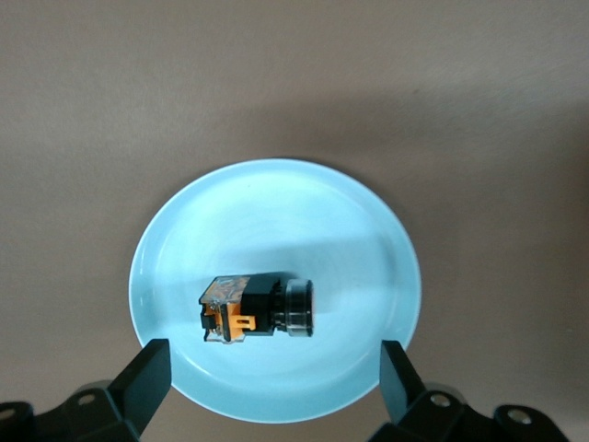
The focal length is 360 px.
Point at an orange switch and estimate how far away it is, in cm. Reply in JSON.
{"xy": [258, 308], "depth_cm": 20.8}
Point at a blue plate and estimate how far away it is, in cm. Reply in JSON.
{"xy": [276, 203], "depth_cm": 22.5}
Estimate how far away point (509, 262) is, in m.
0.250
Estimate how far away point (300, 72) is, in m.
0.211
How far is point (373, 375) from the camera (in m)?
0.251
